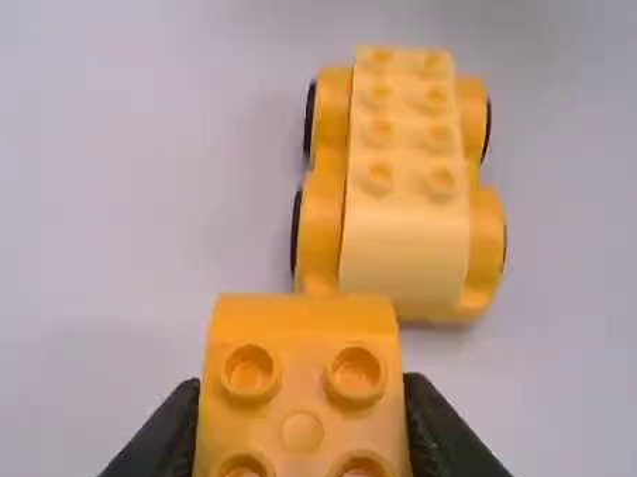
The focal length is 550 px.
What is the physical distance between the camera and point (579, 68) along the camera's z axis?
23.4 centimetres

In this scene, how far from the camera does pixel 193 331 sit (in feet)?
0.535

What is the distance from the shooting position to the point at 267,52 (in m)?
0.233

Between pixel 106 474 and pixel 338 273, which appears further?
pixel 338 273

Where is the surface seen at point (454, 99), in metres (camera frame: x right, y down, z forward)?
(0.041, -0.042, 0.164)

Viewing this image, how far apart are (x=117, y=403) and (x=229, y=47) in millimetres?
153

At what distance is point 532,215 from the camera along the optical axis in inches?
7.53

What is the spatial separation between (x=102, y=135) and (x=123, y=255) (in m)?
0.055

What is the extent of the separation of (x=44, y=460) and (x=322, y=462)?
9.7 centimetres

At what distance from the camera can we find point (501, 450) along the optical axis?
0.149m

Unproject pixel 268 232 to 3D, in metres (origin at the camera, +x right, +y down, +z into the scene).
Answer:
(-0.017, -0.002, 0.183)

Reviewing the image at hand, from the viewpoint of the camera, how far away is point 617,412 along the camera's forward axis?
15.6cm

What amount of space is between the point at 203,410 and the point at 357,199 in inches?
2.90

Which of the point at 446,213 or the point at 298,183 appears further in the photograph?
the point at 298,183

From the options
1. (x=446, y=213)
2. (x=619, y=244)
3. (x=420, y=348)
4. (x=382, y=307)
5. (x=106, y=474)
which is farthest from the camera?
(x=619, y=244)

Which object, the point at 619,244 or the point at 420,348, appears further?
the point at 619,244

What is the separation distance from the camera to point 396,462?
81 millimetres

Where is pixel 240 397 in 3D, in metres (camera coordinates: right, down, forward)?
(-0.012, 0.024, 0.083)

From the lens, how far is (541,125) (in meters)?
0.215

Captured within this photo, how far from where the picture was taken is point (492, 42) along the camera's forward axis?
0.241m

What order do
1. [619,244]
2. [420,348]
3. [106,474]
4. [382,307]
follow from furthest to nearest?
[619,244], [420,348], [382,307], [106,474]

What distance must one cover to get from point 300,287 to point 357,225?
0.027 m

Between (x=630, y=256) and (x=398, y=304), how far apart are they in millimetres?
89
